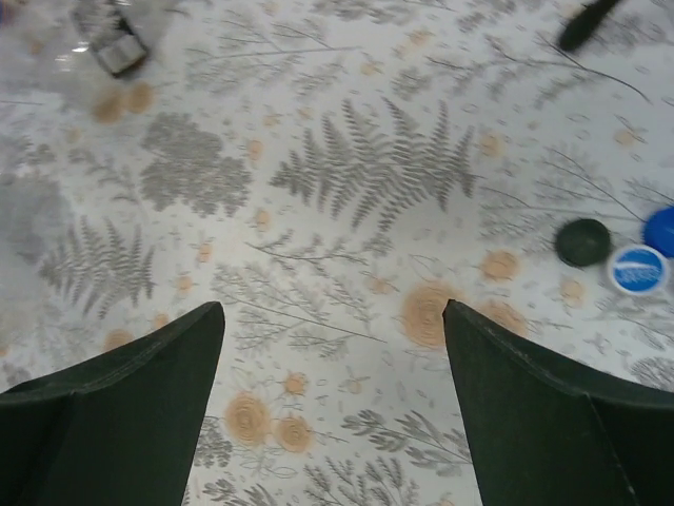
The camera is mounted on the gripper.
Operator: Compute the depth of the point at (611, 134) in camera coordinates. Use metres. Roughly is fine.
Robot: 0.25 metres, roughly.
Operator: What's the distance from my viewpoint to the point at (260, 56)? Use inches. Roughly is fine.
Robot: I'd estimate 14 inches.
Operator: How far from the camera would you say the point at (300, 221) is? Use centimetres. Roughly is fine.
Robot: Roughly 32 centimetres.
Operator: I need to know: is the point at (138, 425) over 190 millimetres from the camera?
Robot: no
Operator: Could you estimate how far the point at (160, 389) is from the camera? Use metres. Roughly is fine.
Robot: Roughly 0.09 metres from the viewpoint.
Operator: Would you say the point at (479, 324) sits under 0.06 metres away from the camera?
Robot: no
